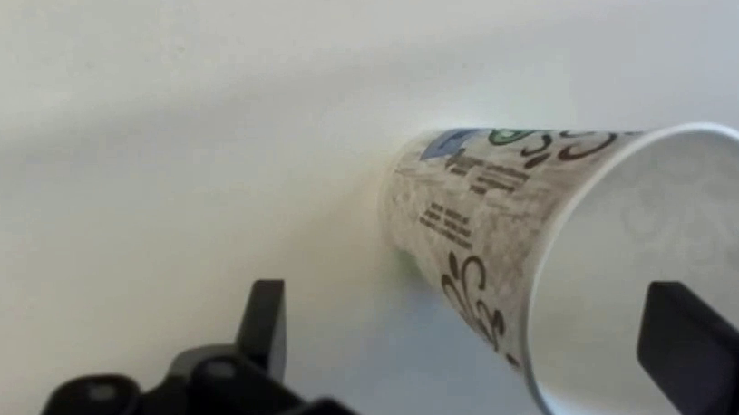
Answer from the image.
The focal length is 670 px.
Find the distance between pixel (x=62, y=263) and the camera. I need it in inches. Close to 8.6in.
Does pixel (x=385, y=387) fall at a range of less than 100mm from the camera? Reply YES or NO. NO
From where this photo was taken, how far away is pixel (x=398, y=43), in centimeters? The camera is 25.1cm from pixel (x=398, y=43).
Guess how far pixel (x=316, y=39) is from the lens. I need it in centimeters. Somewhere near 23.8cm.
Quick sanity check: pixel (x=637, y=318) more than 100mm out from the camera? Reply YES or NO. YES
